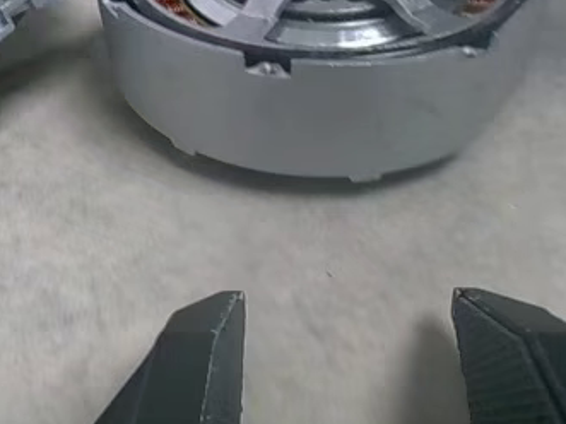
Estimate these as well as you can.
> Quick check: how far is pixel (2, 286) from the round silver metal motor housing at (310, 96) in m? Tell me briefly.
roughly 0.061 m
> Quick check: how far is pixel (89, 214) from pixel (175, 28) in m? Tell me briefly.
roughly 0.038 m
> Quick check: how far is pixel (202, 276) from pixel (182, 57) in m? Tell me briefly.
roughly 0.037 m
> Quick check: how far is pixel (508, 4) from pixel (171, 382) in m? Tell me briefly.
roughly 0.092 m
